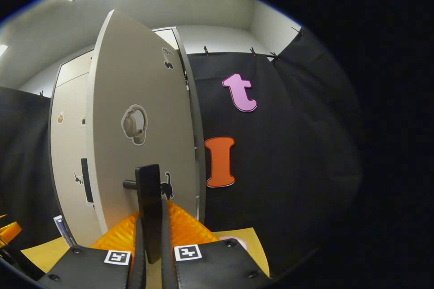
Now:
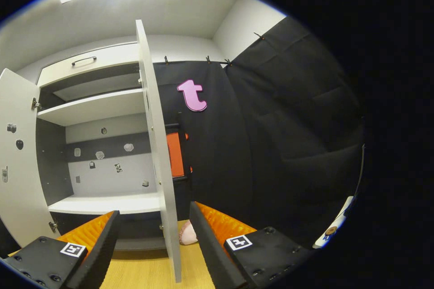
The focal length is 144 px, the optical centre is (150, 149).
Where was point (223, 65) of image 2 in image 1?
[270, 59]
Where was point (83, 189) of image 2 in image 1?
hidden
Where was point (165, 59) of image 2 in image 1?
[205, 50]
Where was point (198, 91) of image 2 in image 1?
[246, 88]
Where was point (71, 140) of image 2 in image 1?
hidden
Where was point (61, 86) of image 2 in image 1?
hidden
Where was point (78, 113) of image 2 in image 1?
hidden
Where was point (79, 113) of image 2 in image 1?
hidden
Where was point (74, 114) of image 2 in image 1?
hidden
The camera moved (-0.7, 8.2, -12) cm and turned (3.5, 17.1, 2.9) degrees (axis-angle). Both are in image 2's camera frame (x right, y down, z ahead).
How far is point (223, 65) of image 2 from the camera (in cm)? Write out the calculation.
In image 1: (270, 59)
Lens distortion: too large to triangulate
Estimated depth ≈ 99.2 cm
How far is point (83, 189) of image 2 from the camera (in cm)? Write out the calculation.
In image 1: hidden, so can't triangulate
Estimated depth ≈ 77.3 cm
